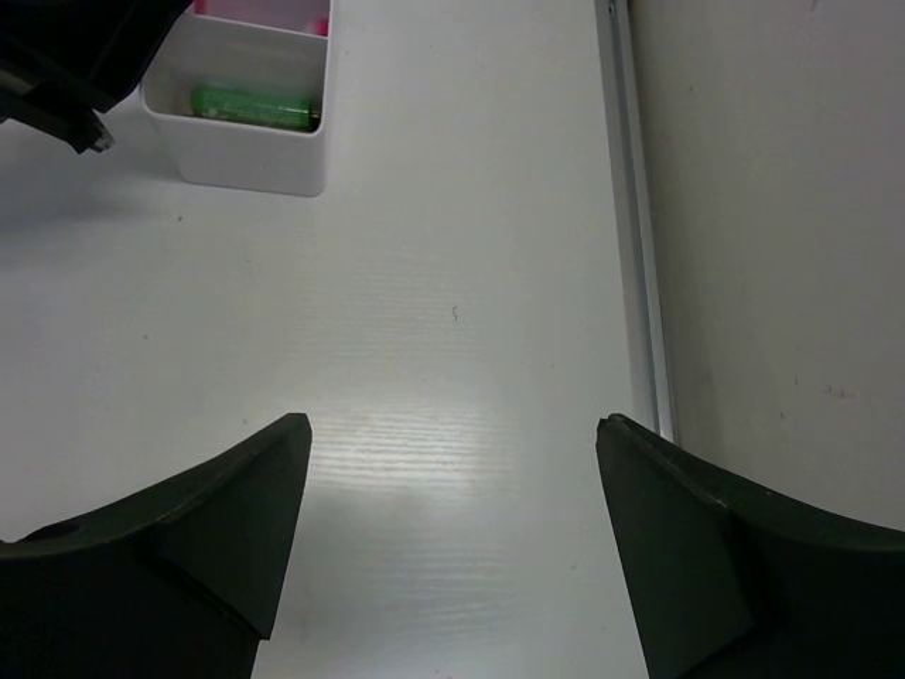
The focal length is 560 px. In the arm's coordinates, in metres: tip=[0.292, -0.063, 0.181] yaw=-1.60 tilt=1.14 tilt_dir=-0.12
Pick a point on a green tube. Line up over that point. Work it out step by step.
Green tube: at (284, 112)
Spot straight below the gripper: (390, 470)
Gap right in the picture: about -0.074 m
Gap up in the picture: about 0.210 m
Picture right, in the arm's axes = (cos(yaw), sin(yaw)) = (cos(-1.60), sin(-1.60)) = (-0.029, -1.000)
Picture up, in the arm's axes = (-sin(yaw), cos(yaw)) = (1.000, -0.029)
Move = gap right * picture right + gap up * picture up = -0.074 * (-0.029, -1.000) + 0.210 * (1.000, -0.029) = (0.212, 0.068) m
Target = tip + move = (0.292, -0.063) + (0.212, 0.068) = (0.504, 0.005) m
Length of the move = sqrt(0.212^2 + 0.068^2) = 0.223 m
Lined up to begin with (within 0.02 m)? 0.223 >= 0.02, so no
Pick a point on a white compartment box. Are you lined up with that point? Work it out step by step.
White compartment box: at (215, 53)
Spot straight below the gripper: (390, 470)
Gap right in the picture: about -0.111 m
Gap up in the picture: about 0.222 m
Picture right, in the arm's axes = (cos(yaw), sin(yaw)) = (cos(-1.60), sin(-1.60)) = (-0.029, -1.000)
Picture up, in the arm's axes = (-sin(yaw), cos(yaw)) = (1.000, -0.029)
Move = gap right * picture right + gap up * picture up = -0.111 * (-0.029, -1.000) + 0.222 * (1.000, -0.029) = (0.225, 0.105) m
Target = tip + move = (0.292, -0.063) + (0.225, 0.105) = (0.517, 0.042) m
Length of the move = sqrt(0.225^2 + 0.105^2) = 0.248 m
Lined up (within 0.02 m)? 0.248 >= 0.02, so no
